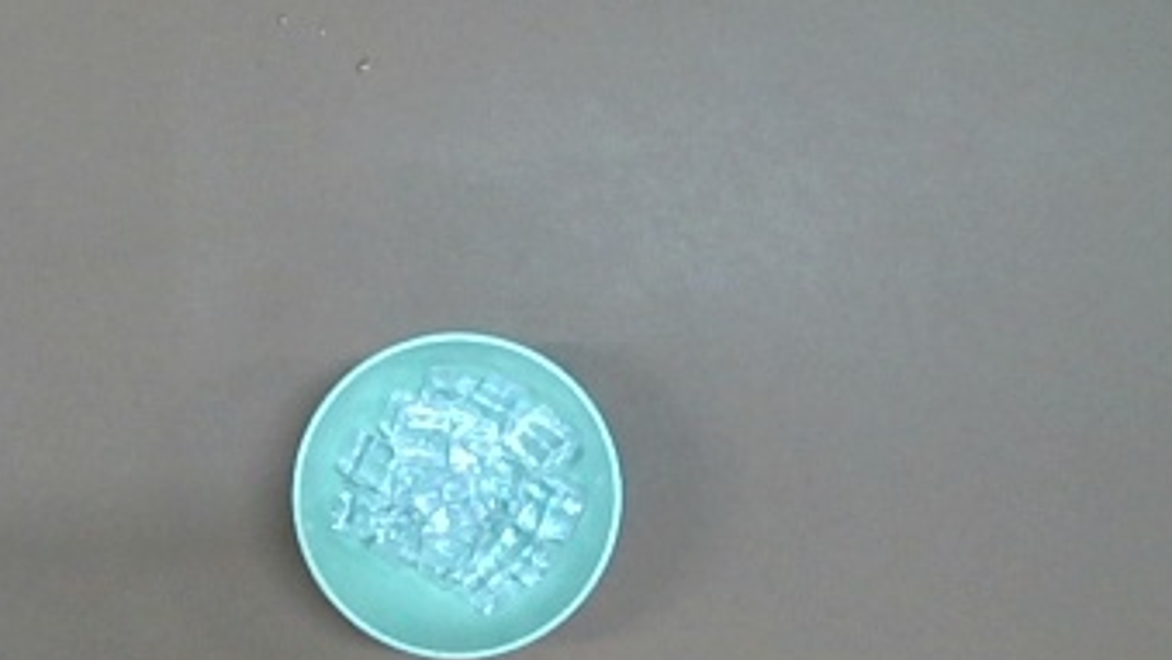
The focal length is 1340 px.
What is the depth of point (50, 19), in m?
0.58
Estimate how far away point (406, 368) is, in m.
0.56
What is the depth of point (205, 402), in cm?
59.7
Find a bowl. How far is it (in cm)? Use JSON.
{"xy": [323, 502], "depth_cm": 57.3}
